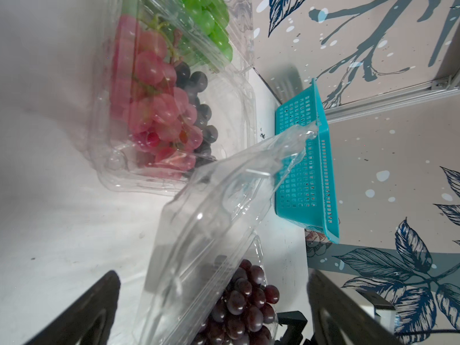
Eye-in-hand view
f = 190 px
(1) How far forward must the end effector still travel before its fingertips draw even with the red grapes at x=155, y=120? A rough figure will do.
Solution: Counting only the direction the gripper points, the red grapes at x=155, y=120 are ahead of the jaw tips by 64 mm.
(2) Before approaching the red grapes at x=155, y=120, how far must I move horizontally and vertically to be lined up? A rough figure will do.
Solution: You point straight at the red grapes at x=155, y=120 after moving 37 mm to the left and 57 mm up.
